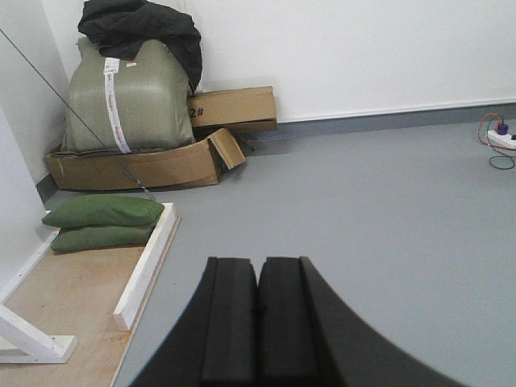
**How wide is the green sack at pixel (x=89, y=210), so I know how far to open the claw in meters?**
0.13

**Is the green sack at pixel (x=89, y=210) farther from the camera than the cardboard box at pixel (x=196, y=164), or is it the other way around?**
cardboard box

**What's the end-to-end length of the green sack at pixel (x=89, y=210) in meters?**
0.46

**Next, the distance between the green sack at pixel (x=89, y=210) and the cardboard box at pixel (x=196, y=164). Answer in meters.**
0.57

